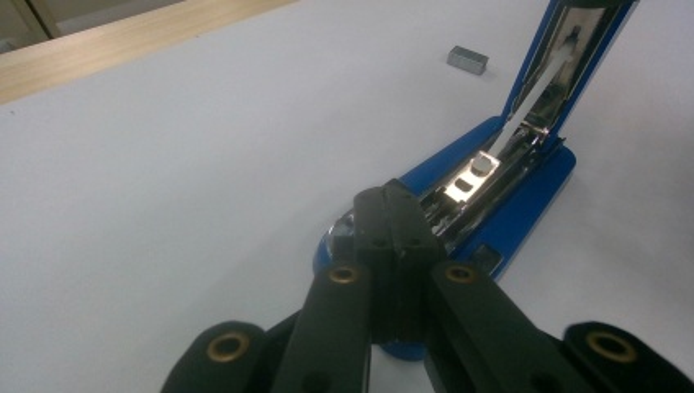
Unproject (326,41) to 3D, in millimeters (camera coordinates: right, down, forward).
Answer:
(-14, -108, 246)

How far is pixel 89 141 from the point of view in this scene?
173 millimetres

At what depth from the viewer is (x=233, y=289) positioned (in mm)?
131

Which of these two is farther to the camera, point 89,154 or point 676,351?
point 89,154

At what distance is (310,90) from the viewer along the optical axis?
0.690 feet

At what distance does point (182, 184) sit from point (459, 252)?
0.122 m

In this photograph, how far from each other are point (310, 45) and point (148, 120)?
117 mm

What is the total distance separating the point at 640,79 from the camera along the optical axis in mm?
243

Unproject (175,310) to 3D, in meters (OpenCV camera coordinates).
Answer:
(-0.061, 0.040, 0.125)

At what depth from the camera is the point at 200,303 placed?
0.127 metres

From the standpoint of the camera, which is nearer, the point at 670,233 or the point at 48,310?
the point at 48,310

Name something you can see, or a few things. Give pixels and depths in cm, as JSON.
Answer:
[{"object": "metal staple channel", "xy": [478, 176], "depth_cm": 13.5}]

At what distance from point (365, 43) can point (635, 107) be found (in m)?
0.178

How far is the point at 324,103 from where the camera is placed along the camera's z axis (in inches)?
8.00

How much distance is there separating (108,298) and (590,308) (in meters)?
0.179

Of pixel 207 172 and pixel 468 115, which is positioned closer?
pixel 207 172

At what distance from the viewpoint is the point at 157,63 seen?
0.217 meters

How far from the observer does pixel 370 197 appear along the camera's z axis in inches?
4.17
